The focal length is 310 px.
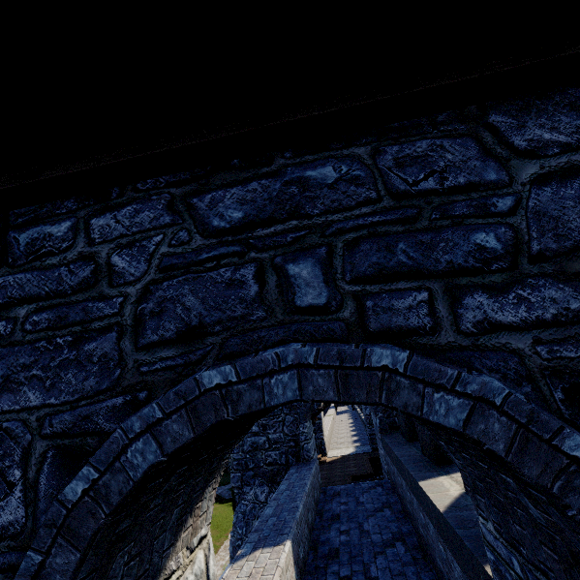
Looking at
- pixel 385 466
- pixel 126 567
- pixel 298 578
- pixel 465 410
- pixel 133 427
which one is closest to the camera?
pixel 465 410

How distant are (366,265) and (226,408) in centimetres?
116

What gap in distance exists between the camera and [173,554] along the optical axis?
2.64m

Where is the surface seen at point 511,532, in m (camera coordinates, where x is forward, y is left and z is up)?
(2.32, -1.71, -1.87)

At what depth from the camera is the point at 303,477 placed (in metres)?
9.95

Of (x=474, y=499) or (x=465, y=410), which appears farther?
(x=474, y=499)

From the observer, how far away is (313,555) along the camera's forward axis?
722 centimetres

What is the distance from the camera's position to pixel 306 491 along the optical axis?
28.4 feet

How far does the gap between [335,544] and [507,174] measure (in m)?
9.00

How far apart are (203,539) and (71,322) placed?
2.66 m

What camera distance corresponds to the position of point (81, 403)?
1.93 m

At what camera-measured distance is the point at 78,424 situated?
1.90 metres

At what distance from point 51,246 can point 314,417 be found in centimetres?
1377

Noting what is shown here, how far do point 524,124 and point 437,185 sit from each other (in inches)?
27.9

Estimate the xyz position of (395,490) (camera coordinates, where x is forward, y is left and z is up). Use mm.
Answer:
(10191, -3547, -6724)

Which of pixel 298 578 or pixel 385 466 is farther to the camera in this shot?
pixel 385 466

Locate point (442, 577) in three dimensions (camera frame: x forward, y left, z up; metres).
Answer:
(5.26, -2.67, -5.02)

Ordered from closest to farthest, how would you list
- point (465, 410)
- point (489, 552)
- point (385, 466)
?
1. point (465, 410)
2. point (489, 552)
3. point (385, 466)

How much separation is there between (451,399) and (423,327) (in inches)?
15.7

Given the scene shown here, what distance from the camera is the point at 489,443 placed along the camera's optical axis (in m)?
1.44

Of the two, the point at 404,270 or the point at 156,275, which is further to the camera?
the point at 156,275

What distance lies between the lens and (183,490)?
258 centimetres

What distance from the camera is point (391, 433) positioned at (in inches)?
461
